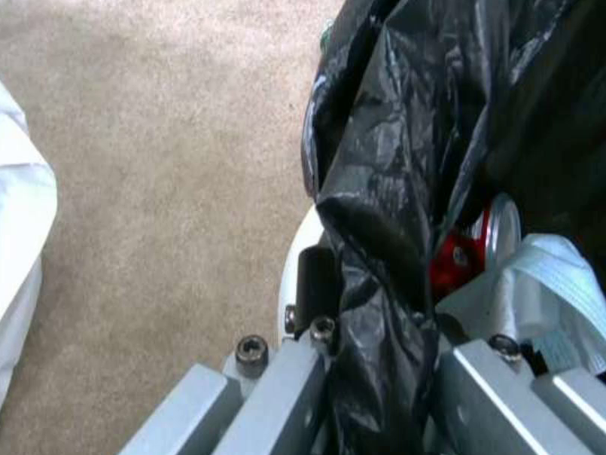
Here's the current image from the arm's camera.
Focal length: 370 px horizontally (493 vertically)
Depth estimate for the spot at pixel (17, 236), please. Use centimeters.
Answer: 36.2 centimeters
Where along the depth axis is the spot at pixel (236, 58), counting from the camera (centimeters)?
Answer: 77.9 centimeters
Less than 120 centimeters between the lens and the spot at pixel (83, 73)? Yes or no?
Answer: yes
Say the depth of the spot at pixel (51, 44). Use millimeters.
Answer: 736 millimeters
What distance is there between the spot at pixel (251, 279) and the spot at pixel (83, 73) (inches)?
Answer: 18.5 inches
